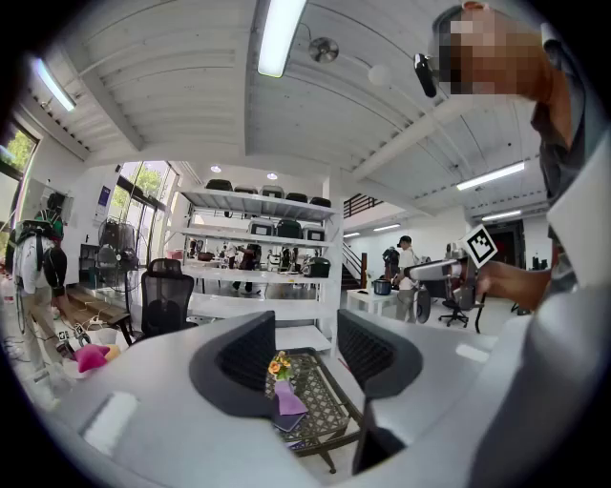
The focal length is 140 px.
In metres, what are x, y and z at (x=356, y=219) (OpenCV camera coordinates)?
(2.041, -1.049, 6.000)

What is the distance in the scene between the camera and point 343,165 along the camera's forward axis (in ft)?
8.063

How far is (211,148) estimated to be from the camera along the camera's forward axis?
174.4cm

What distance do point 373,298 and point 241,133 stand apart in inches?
111.14

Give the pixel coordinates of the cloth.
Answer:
(289, 399)

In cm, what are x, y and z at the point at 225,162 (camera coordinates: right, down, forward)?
(-134.9, -131.7, 194.1)

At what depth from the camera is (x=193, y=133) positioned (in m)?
1.450

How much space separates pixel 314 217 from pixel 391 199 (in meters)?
2.360

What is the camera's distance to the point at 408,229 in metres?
4.958

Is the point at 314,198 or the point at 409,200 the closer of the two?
the point at 314,198

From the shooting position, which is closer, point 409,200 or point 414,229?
point 409,200

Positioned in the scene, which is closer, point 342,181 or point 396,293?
point 396,293

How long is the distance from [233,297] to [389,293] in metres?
2.301

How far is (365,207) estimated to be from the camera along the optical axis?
18.694 ft

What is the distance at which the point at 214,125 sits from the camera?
4.588ft

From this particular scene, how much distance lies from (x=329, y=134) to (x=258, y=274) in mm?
2112

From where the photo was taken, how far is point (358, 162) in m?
2.330

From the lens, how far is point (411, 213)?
417.6 cm
